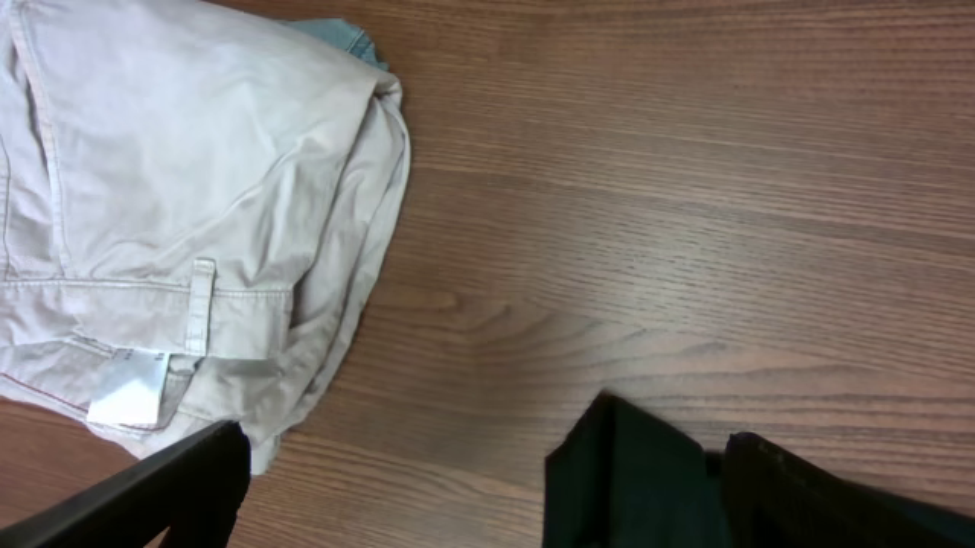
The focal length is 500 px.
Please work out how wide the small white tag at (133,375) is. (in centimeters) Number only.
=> 3.4
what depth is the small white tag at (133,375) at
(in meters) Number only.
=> 0.277
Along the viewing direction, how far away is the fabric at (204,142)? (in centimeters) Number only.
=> 28.8
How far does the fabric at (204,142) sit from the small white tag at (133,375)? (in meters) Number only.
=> 0.139
